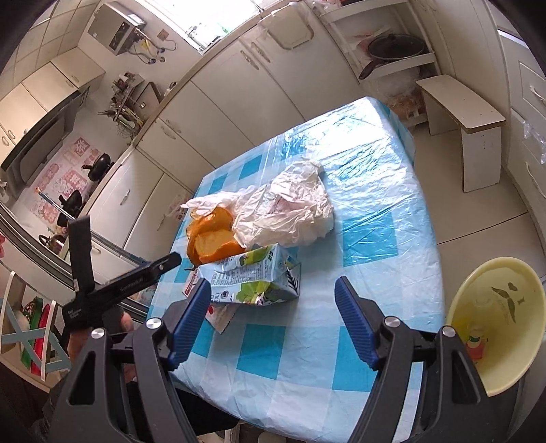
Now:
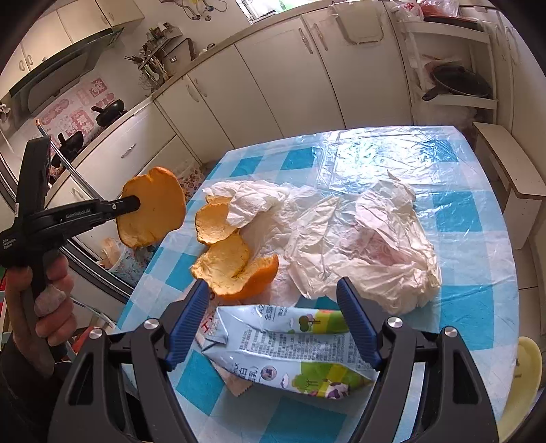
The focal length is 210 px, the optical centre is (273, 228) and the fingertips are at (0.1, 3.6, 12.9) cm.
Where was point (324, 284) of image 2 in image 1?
[253, 236]
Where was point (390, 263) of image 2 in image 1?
[289, 211]
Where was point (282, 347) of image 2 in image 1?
[232, 278]
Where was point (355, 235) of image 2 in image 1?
[273, 203]
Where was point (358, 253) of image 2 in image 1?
[272, 212]
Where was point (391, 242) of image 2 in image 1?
[289, 198]
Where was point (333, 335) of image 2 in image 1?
[256, 263]
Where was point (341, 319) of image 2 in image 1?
[260, 252]
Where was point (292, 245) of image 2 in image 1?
[236, 220]
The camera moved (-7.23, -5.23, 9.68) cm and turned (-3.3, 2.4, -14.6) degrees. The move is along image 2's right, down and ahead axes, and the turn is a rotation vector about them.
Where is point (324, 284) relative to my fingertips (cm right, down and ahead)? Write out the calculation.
Match in image 1: (253, 236)
Lens distortion: small
Corrected for the turn = (253, 236) rotated by (3.3, -2.4, 14.6) degrees = (244, 218)
Disparity in x = 244 - 324 = -80 px
Pixels from centre = 244 - 273 = -29 px
Depth = (focal length × move right - pixels from centre × move ahead) / disparity = (210 × (-7.23) - (-29) × 9.68) / (-80) = (-1518.3 - (-280.72)) / (-80) = -1237.58 / (-80) = 15.5 cm
Right of the camera ≈ 3.9 cm
Down from the camera ≈ 4.4 cm
Offset = (right, down, depth) - fingertips = (3.9, 4.4, 15.5) - (0.1, 3.6, 12.9) = (3.8, 0.8, 2.6) cm
Would the fingertips close on that exact spot? no
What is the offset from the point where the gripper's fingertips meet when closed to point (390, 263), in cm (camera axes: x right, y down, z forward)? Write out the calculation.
Match in image 1: (289, 211)
Lens distortion: too large to triangulate
Depth by eye ≈ 14.0 cm
Right of the camera ≈ 8.9 cm
Down from the camera ≈ 2.7 cm
Offset = (right, down, depth) - fingertips = (8.9, 2.7, 14.0) - (0.1, 3.6, 12.9) = (8.8, -0.9, 1.1) cm
Would the fingertips close on that exact spot? no
